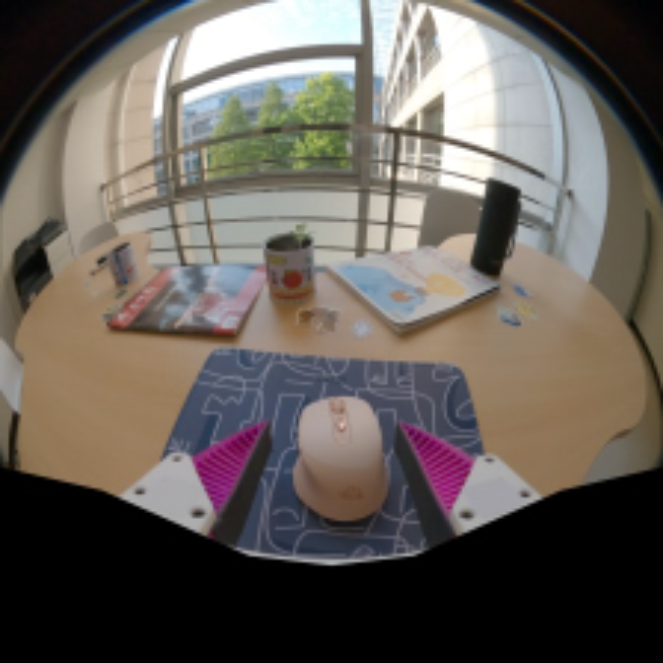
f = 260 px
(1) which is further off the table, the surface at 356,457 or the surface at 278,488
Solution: The surface at 356,457.
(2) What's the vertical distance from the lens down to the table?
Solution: Around 0.216 m.
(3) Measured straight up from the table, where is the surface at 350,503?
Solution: Around 0.028 m.
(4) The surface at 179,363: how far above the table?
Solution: Around 0.000 m.
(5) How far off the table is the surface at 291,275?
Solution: Around 0.049 m.
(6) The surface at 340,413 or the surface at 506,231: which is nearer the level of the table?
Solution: The surface at 340,413.
